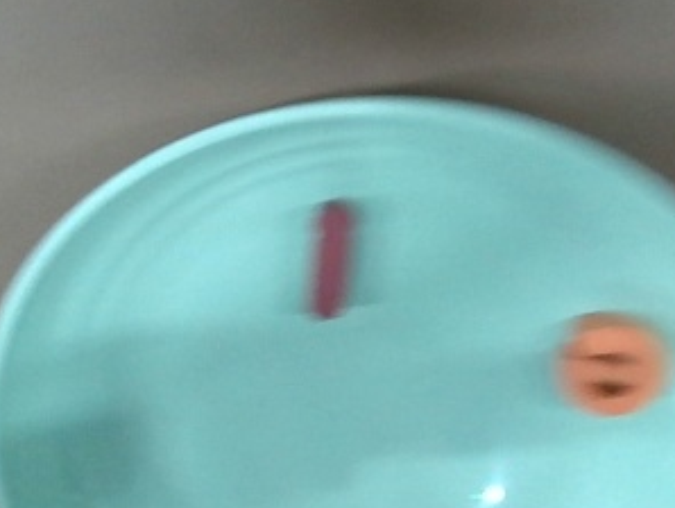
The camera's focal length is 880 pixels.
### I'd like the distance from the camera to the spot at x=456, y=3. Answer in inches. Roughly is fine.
The camera is 7 in from the spot at x=456, y=3.

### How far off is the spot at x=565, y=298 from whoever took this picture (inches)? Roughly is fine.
Its depth is about 8 in.

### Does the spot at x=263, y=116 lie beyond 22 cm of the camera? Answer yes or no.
no

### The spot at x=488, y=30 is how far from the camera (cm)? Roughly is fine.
It's about 19 cm away.

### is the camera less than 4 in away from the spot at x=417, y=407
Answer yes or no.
no

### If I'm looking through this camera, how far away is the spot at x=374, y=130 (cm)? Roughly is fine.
Roughly 18 cm from the viewpoint.

